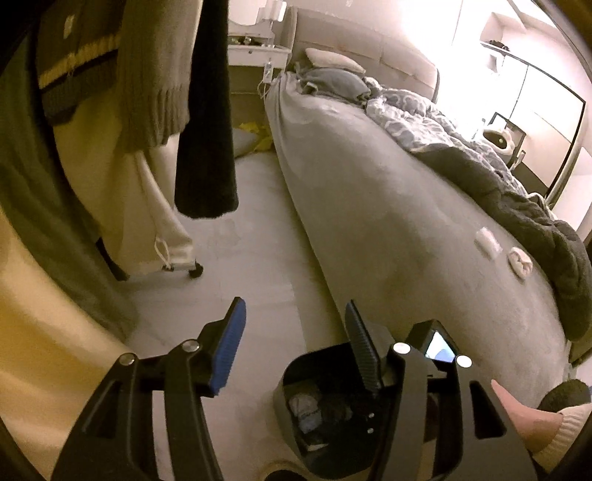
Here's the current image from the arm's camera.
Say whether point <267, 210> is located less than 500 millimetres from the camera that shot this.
No
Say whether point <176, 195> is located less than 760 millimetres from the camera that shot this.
Yes
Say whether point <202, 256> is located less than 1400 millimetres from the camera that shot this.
Yes
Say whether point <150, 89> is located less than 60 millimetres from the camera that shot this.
No
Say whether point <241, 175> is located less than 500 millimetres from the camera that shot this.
No
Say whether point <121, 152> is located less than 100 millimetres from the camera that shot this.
No
